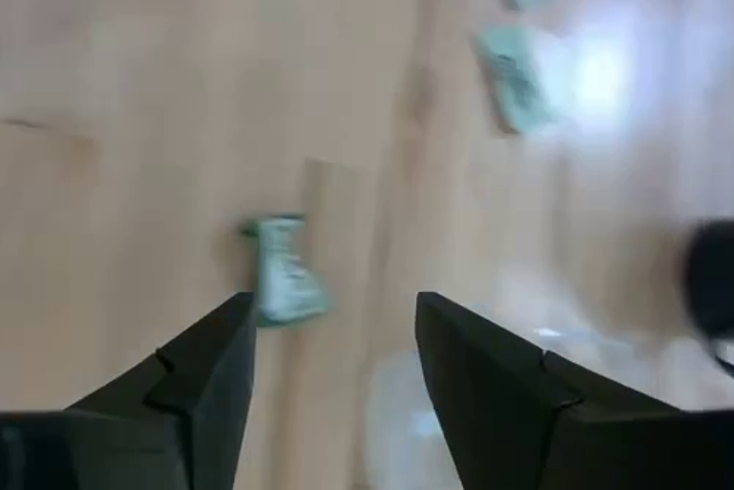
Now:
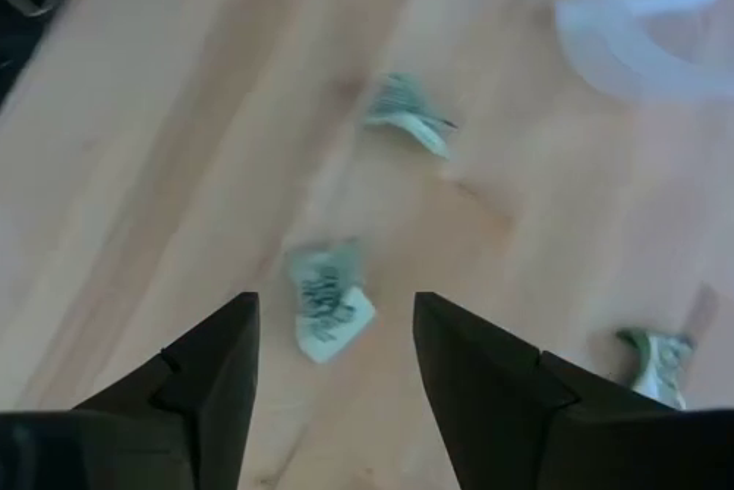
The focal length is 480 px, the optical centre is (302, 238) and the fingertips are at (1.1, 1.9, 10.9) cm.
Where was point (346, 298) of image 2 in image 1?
out of view
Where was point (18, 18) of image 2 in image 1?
out of view
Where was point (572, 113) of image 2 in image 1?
[123, 8]
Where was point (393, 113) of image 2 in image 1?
out of view
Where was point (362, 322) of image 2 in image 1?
out of view
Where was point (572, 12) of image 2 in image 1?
out of view
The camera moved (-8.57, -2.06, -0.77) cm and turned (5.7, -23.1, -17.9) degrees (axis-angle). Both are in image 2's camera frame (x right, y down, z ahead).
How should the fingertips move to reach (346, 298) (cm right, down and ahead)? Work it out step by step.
In image 1: out of view, so can't triangulate
Estimated depth ≈ 19.3 cm
Right of the camera = (x - centre x) × depth / focal length = (346 - 302) × 19.3 / 480 = 1.8 cm
Down from the camera = (y - centre y) × depth / focal length = (298 - 238) × 19.3 / 480 = 2.4 cm
Offset = (right, down, depth) - fingertips = (1.8, 2.4, 19.3) - (1.1, 1.9, 10.9) = (0.7, 0.5, 8.4) cm
Between the fingers? no
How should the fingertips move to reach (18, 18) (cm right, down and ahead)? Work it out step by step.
In image 1: out of view, so can't triangulate
Estimated depth ≈ 21.5 cm
Right of the camera ≈ -12.9 cm
Down from the camera ≈ -10.0 cm
Offset = (right, down, depth) - fingertips = (-12.9, -10.0, 21.5) - (1.1, 1.9, 10.9) = (-14.0, -11.9, 10.6) cm
Between the fingers? no
